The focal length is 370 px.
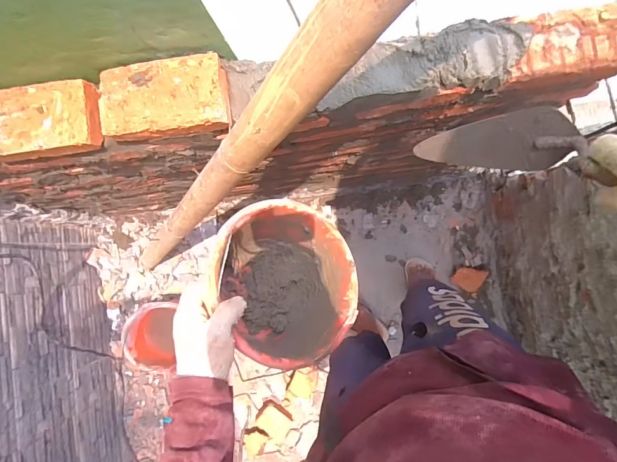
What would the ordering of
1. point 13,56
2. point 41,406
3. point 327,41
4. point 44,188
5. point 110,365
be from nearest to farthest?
point 327,41 < point 13,56 < point 44,188 < point 41,406 < point 110,365

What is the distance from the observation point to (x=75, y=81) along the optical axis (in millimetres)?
588

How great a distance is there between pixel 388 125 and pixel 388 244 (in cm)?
64.5

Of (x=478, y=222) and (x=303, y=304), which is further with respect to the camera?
(x=478, y=222)

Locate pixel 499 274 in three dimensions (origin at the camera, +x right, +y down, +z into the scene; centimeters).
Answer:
(61.2, 13.9, 118.2)

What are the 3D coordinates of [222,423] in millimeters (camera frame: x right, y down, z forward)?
(-95, 213, 408)

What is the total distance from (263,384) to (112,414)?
54.6 cm

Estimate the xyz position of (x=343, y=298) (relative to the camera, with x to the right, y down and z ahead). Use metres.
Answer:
(0.056, 0.110, 0.603)

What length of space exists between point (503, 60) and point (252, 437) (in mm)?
1275

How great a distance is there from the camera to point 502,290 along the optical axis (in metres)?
1.18

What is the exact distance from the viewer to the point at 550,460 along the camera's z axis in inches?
8.34

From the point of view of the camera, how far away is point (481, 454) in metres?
0.23

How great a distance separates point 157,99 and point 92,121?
12.2 centimetres

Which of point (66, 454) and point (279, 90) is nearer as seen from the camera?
point (279, 90)

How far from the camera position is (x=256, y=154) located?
17.89 inches

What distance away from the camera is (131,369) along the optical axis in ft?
4.42

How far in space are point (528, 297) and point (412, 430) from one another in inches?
34.84

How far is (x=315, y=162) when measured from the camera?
3.059 ft

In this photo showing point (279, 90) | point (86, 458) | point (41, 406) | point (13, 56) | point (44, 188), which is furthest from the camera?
point (86, 458)

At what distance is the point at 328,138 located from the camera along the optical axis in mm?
731

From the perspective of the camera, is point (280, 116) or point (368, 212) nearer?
point (280, 116)

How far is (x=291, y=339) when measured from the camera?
0.65m

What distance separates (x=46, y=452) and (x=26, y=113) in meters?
0.96
